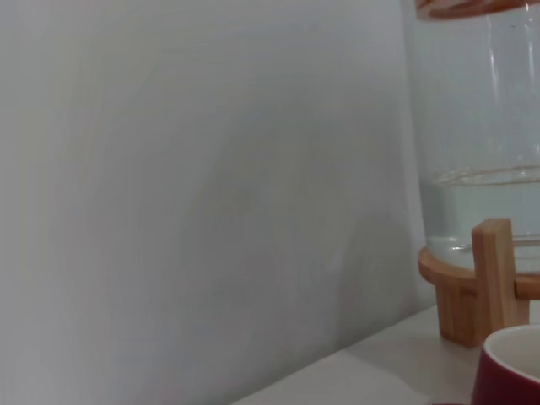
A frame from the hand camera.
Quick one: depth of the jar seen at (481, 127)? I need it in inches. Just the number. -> 14.5
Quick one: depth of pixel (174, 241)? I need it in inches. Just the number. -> 15.8
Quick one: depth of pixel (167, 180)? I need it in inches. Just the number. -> 15.6
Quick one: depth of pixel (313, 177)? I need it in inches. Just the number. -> 18.7
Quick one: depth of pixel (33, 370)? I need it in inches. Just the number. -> 13.7
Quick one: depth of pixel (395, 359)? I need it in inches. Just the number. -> 18.0
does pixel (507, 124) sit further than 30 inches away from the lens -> No.
